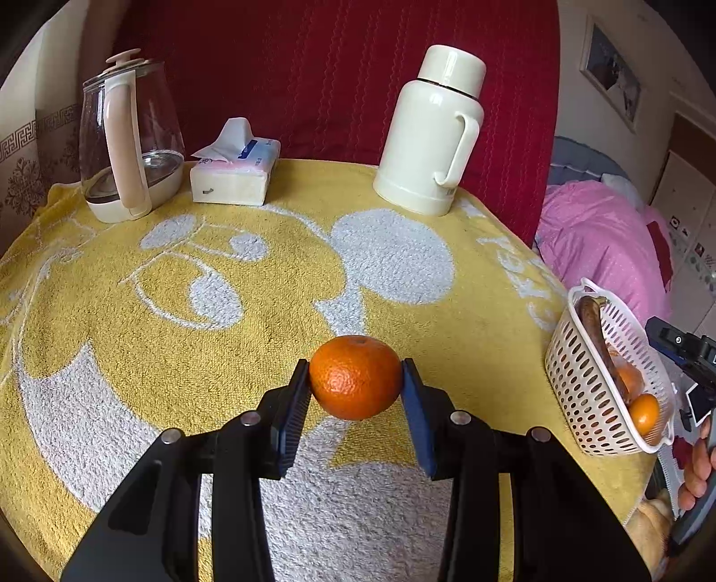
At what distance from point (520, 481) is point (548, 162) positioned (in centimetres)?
132.5

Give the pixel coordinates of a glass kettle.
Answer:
(128,139)

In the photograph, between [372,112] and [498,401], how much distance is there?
2.732 feet

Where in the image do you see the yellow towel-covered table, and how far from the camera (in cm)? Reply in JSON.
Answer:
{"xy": [134, 340], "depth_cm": 14.6}

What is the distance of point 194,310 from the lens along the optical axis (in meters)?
0.18

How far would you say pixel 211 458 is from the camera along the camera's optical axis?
6.4 cm

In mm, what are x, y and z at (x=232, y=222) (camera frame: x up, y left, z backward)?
(75, 127, -258)

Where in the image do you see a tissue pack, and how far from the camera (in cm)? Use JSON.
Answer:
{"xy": [233, 173], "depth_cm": 26.0}

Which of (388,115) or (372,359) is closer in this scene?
(372,359)

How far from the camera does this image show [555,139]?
1010 millimetres

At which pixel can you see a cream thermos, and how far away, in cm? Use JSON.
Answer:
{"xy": [432, 134], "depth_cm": 29.2}

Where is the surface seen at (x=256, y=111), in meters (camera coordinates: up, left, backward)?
(0.532, 0.287, -0.631)

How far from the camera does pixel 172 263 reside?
198mm

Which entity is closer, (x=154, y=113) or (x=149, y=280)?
(x=149, y=280)

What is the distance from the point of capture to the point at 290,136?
0.70m

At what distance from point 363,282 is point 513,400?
16.0 centimetres

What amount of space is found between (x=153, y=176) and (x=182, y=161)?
0.162 ft

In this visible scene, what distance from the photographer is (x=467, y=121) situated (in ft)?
0.83

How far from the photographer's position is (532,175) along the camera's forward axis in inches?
35.53

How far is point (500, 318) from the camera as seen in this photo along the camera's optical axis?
24.1cm

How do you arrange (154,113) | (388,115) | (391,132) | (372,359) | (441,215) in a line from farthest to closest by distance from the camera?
1. (388,115)
2. (441,215)
3. (391,132)
4. (154,113)
5. (372,359)
